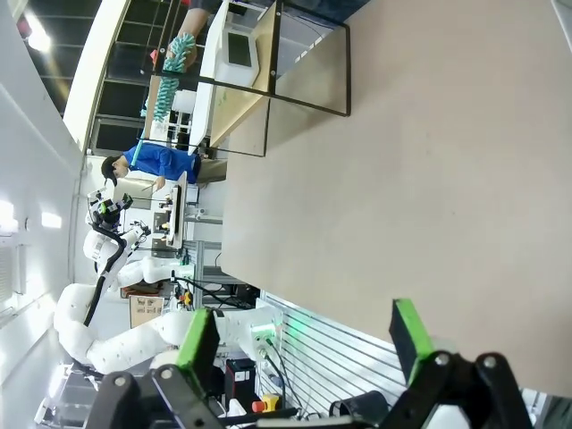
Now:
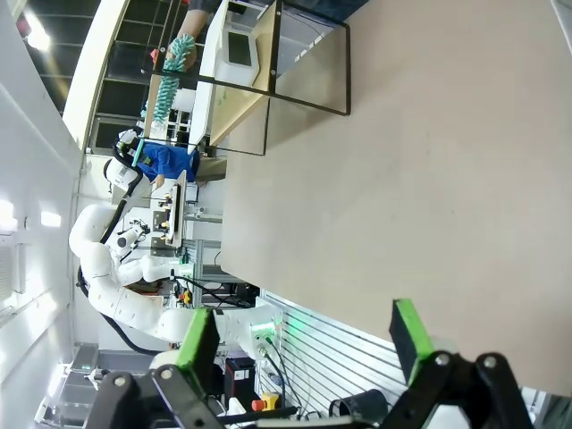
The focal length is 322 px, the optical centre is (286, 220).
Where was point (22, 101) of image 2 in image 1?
[23, 102]
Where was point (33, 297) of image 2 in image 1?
[34, 298]
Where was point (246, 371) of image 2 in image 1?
[246, 372]
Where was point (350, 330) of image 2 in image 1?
[351, 331]
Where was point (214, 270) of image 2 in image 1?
[214, 271]
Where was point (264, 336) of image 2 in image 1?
[265, 337]
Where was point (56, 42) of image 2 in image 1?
[57, 43]
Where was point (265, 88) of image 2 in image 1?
[265, 89]
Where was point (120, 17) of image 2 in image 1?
[120, 18]
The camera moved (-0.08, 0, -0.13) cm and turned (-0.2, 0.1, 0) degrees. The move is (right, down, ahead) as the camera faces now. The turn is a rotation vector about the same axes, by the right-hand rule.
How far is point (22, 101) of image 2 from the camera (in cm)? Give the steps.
Same point in image 1: (23, 102)
Lens distortion: too large to triangulate
Estimated depth: about 216.3 cm
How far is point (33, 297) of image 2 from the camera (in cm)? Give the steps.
Same point in image 1: (34, 298)
Lens distortion: too large to triangulate
Estimated depth: about 290.8 cm
